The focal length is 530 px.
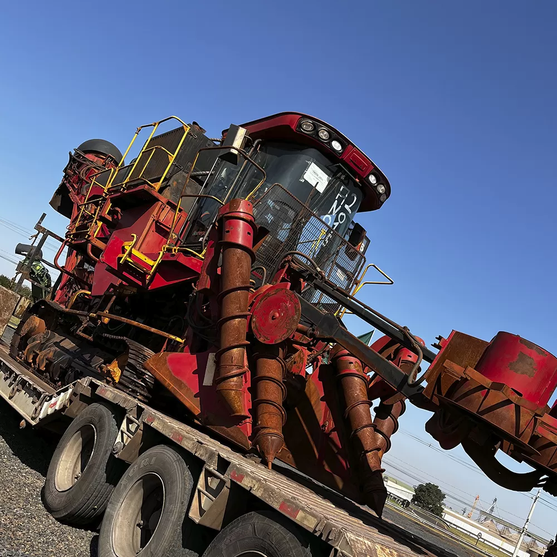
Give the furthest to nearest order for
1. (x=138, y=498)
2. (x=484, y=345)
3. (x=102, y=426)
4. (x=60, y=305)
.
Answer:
(x=60, y=305), (x=102, y=426), (x=138, y=498), (x=484, y=345)

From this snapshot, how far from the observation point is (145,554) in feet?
13.2

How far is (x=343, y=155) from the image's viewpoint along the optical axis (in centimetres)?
741

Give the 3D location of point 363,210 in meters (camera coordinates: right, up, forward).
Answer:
(1.37, 1.09, 8.48)

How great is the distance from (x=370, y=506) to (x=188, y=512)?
6.10 ft

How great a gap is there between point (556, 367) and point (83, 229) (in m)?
7.76

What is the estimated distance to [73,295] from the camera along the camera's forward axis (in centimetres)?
1077

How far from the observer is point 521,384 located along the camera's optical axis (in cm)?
350

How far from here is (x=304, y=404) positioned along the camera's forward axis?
18.0 feet

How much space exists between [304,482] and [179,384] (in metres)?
1.57

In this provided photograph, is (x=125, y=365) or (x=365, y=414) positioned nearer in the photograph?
(x=365, y=414)

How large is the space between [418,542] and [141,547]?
249 cm

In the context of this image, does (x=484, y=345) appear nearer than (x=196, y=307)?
Yes

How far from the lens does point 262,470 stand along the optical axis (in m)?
4.12

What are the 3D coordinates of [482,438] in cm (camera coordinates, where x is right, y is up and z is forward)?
(139, -109, 359)

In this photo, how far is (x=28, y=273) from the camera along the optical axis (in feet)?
40.4

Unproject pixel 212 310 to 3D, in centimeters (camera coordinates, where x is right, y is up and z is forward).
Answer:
(-71, -35, 570)

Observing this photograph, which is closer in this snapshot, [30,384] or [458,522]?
[30,384]

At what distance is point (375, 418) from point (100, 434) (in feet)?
9.37

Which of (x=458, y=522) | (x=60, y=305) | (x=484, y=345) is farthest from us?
(x=458, y=522)

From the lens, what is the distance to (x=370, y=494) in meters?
4.89

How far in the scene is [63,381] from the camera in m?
7.92

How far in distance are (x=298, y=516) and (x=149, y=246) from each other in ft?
16.1
